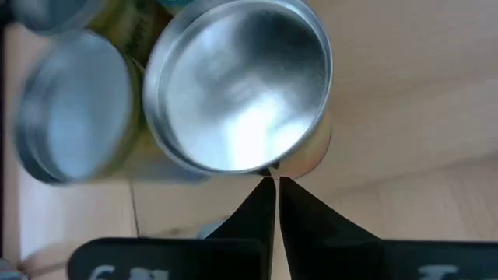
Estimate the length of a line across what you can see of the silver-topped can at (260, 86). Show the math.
Physical span ≈ 7.2 cm
Edges: (144, 83), (330, 89)
Span in pixels = √((330 - 144)² + (89 - 83)²) = 186 px
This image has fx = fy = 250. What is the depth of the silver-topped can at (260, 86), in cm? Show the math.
Distance = focal length × physical span / span in pixels = 250 × 7.2 / 186 = 9.7 cm
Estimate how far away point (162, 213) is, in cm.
19.7
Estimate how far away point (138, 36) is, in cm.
13.1
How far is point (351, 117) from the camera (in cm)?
16.6
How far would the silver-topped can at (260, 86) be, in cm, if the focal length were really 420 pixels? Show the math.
Distance = focal length × physical span / span in pixels = 420 × 7.2 / 186 = 16.3 cm
